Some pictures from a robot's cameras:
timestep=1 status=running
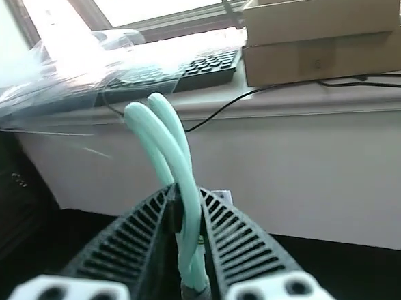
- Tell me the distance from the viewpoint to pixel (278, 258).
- 90 mm.
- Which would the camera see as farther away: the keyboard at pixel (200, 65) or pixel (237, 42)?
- Pixel (237, 42).
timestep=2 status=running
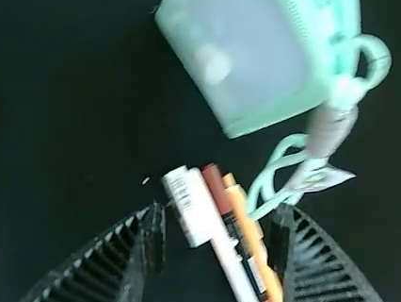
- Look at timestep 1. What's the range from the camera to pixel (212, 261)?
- 92 mm.
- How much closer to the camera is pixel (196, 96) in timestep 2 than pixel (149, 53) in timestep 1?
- 150 mm.
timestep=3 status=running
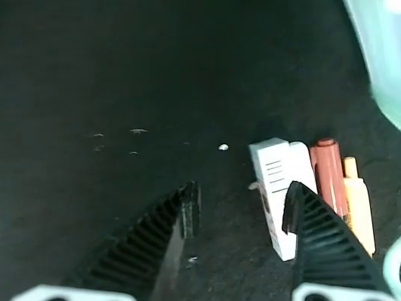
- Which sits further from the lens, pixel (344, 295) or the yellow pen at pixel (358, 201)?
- The yellow pen at pixel (358, 201).
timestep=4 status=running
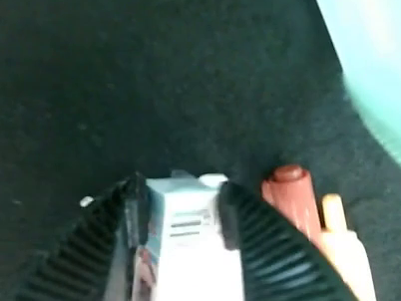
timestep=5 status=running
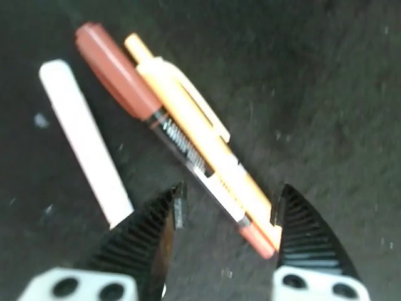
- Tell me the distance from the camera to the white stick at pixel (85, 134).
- 140 mm.
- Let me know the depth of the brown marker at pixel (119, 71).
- 122 mm.
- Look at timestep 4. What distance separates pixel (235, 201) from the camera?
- 122 mm.
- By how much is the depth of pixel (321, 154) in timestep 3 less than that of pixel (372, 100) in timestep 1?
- 124 mm.
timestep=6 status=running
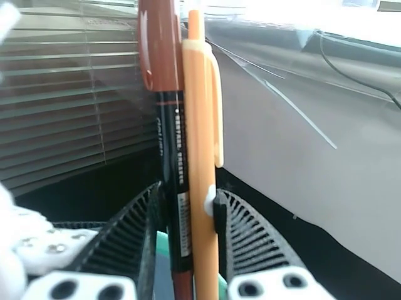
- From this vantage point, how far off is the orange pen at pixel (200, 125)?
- 114 mm.
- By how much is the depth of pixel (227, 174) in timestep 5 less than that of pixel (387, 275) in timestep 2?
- 272 mm.
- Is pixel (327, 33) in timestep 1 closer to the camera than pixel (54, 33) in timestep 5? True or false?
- False.
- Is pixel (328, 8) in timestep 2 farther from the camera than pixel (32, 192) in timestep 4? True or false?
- True.
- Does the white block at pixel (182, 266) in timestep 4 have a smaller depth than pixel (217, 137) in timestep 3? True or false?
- True.
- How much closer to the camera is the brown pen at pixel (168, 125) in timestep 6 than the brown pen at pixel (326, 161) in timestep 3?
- 80 mm.
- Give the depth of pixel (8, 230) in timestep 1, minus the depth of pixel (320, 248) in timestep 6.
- 205 mm.
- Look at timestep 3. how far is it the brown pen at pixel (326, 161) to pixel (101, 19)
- 145 mm.
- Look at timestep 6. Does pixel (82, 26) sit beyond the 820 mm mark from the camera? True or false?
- False.
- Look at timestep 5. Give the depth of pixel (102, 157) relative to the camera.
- 147 mm.
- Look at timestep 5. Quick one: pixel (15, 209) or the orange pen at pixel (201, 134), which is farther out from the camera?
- Pixel (15, 209).
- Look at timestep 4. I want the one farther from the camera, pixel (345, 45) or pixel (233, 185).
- Pixel (345, 45).
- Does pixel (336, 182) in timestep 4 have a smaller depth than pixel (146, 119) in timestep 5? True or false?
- False.
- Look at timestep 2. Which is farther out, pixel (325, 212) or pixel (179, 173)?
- Pixel (325, 212).
